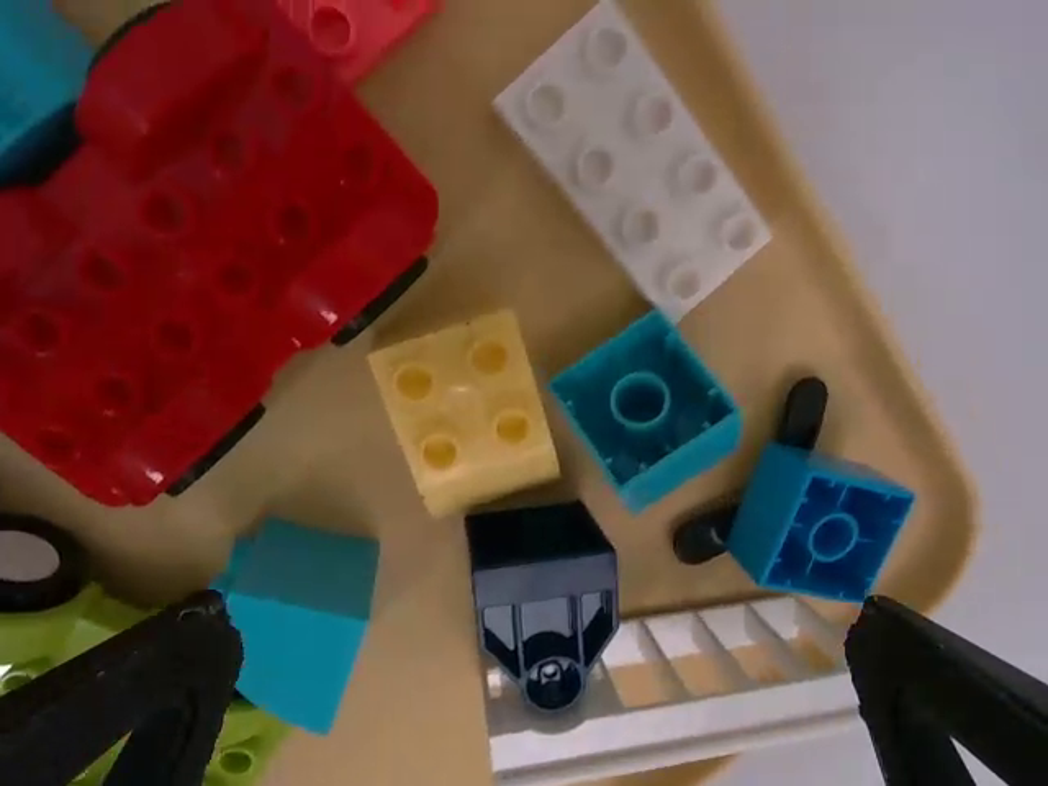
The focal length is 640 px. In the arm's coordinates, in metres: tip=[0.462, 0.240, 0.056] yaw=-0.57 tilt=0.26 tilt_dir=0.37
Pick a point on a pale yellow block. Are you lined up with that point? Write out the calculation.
Pale yellow block: pixel (456, 385)
Spot straight below the gripper: (502, 490)
Error right in the image ≈ -0.010 m
Error up in the image ≈ 0.026 m
Image right, in the arm's axes = (cos(yaw), sin(yaw)) = (cos(-0.57), sin(-0.57)) = (0.842, -0.540)
Image up, in the arm's axes = (-sin(yaw), cos(yaw)) = (0.540, 0.842)
Move = error right * image right + error up * image up = -0.010 * (0.842, -0.540) + 0.026 * (0.540, 0.842) = (0.006, 0.027) m
New position = tip + move = (0.462, 0.240) + (0.006, 0.027) = (0.468, 0.267) m
Distance to move = sqrt(0.006^2 + 0.027^2) = 0.028 m
Lined up (within 0.02 m)? 0.028 >= 0.02, so no
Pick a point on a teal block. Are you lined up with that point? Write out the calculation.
Teal block: pixel (297, 585)
Spot straight below the gripper: (502, 490)
Error right in the image ≈ -0.047 m
Error up in the image ≈ -0.018 m
Image right, in the arm's axes = (cos(yaw), sin(yaw)) = (cos(-0.57), sin(-0.57)) = (0.842, -0.540)
Image up, in the arm's axes = (-sin(yaw), cos(yaw)) = (0.540, 0.842)
Move = error right * image right + error up * image up = -0.047 * (0.842, -0.540) + (-0.018) * (0.540, 0.842) = (-0.049, 0.010) m
New position = tip + move = (0.462, 0.240) + (-0.049, 0.010) = (0.413, 0.250) m
Distance to move = sqrt((-0.049)^2 + 0.010^2) = 0.050 m
Lined up (within 0.02 m)? 0.050 >= 0.02, so no
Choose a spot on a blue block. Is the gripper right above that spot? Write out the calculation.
Blue block: pixel (649, 410)
Spot straight below the gripper: (502, 490)
Error right in the image ≈ 0.035 m
Error up in the image ≈ 0.018 m
Image right, in the arm's axes = (cos(yaw), sin(yaw)) = (cos(-0.57), sin(-0.57)) = (0.842, -0.540)
Image up, in the arm's axes = (-sin(yaw), cos(yaw)) = (0.540, 0.842)
Move = error right * image right + error up * image up = 0.035 * (0.842, -0.540) + 0.018 * (0.540, 0.842) = (0.039, -0.004) m
New position = tip + move = (0.462, 0.240) + (0.039, -0.004) = (0.501, 0.236) m
Distance to move = sqrt(0.039^2 + (-0.004)^2) = 0.039 m
Lined up (within 0.02 m)? 0.039 >= 0.02, so no
